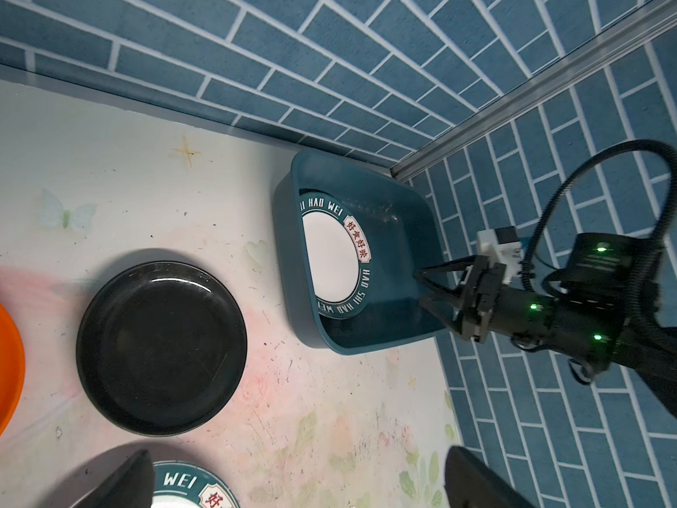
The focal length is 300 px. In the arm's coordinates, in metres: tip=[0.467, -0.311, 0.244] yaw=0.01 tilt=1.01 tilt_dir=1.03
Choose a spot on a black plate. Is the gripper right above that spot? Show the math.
Black plate: pixel (160, 337)
Where the gripper would land: (137, 417)
Gap right in the picture ≈ 0.011 m
Gap up in the picture ≈ 0.065 m
Picture right, in the arm's axes = (cos(yaw), sin(yaw)) = (cos(0.01), sin(0.01)) = (1.000, 0.010)
Picture up, in the arm's axes = (-sin(yaw), cos(yaw)) = (-0.010, 1.000)
Move = gap right * picture right + gap up * picture up = 0.011 * (1.000, 0.010) + 0.065 * (-0.010, 1.000) = (0.010, 0.065) m
Target = tip + move = (0.467, -0.311) + (0.010, 0.065) = (0.477, -0.246) m
Length of the move = sqrt(0.010^2 + 0.065^2) = 0.066 m
Lined up (within 0.02 m)? 0.066 >= 0.02, so no
